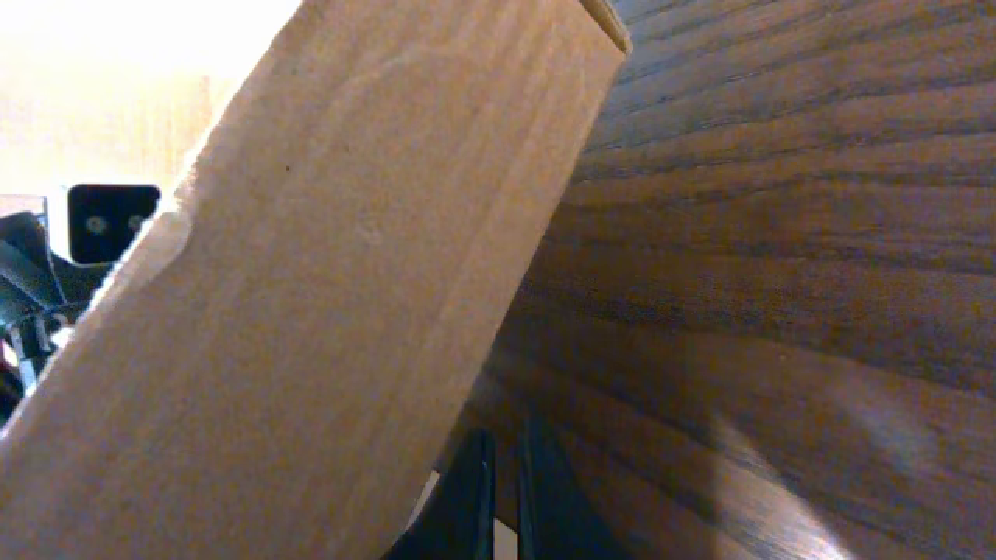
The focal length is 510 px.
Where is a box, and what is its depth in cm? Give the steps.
Location: (316, 425)
Opposite edges: (161, 212), (478, 364)
Size in pixels = √((478 − 161)² + (364 − 212)²) = 352 px
Physical size ≈ 4.7 cm
Distance from the camera = focal length × physical size ÷ size in pixels = 510 × 4.7 ÷ 352 = 6.8 cm
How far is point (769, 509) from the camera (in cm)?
8.7
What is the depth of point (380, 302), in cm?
6.9
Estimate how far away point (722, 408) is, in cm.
9.4
